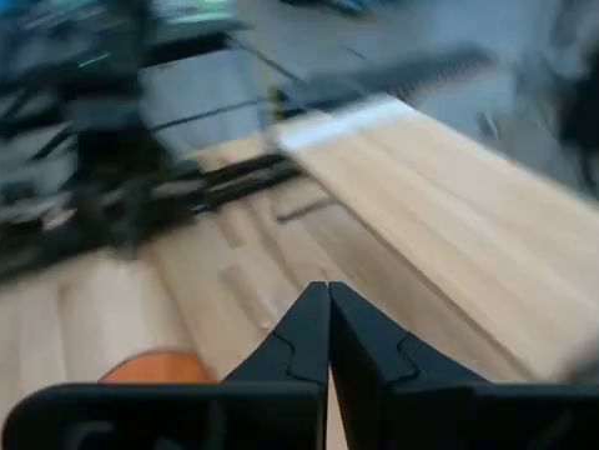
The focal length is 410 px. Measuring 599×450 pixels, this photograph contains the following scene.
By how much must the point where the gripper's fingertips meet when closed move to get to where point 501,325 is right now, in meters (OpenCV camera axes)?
(0.137, 0.054, 0.186)

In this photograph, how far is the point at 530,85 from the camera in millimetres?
2773

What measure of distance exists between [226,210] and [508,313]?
44.0 centimetres

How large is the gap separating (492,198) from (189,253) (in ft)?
1.28

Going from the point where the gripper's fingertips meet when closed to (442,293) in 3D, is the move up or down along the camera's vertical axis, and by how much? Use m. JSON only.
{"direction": "down", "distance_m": 0.035}

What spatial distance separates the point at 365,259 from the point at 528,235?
223 mm

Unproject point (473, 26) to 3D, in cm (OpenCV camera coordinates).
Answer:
(137.0, -155.6, 322.0)

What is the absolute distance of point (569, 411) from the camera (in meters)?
0.04

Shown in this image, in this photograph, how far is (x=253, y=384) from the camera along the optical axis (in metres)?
0.04

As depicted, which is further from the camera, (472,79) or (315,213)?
(472,79)

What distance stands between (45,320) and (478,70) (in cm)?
326.0

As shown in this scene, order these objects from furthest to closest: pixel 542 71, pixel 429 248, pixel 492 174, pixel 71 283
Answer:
pixel 542 71 > pixel 71 283 > pixel 492 174 > pixel 429 248

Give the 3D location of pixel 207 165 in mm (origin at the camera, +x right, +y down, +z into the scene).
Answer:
(-161, -104, 715)

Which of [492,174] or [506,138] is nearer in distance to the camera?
[492,174]

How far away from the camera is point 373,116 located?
53.2 centimetres

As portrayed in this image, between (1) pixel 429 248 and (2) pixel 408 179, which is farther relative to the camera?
(2) pixel 408 179

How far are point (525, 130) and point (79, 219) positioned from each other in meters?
2.55

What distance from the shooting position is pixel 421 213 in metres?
0.39

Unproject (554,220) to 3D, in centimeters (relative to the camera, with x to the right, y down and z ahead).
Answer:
(23.2, -0.4, 37.2)

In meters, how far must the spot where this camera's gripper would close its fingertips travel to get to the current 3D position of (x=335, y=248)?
0.46

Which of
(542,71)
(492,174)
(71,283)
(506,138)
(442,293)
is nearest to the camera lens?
(442,293)

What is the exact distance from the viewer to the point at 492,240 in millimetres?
358

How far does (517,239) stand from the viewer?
14.07 inches

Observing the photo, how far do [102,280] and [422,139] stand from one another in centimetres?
45.0

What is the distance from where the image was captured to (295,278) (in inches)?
20.91

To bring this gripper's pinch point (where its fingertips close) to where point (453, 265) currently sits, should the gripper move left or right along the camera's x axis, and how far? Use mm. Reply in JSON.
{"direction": "right", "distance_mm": 119}

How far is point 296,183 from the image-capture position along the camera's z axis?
68.4 centimetres
